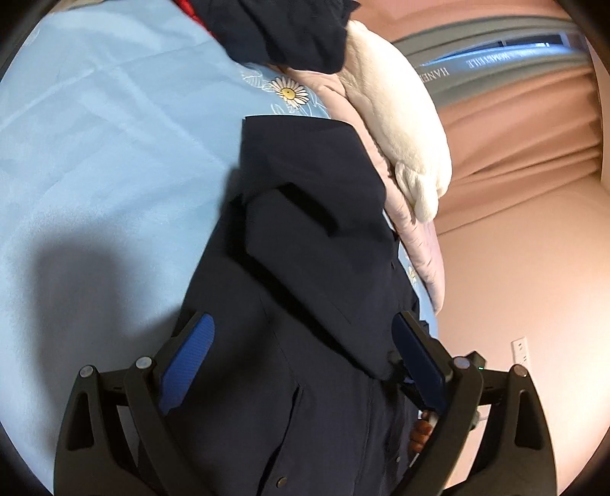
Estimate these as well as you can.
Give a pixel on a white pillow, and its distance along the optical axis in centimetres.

column 396, row 126, 42.6 cm

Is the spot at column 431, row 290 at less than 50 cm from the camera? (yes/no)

no

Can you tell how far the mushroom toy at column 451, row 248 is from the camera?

I don't see a mushroom toy.

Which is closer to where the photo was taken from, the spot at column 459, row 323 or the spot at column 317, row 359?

the spot at column 317, row 359

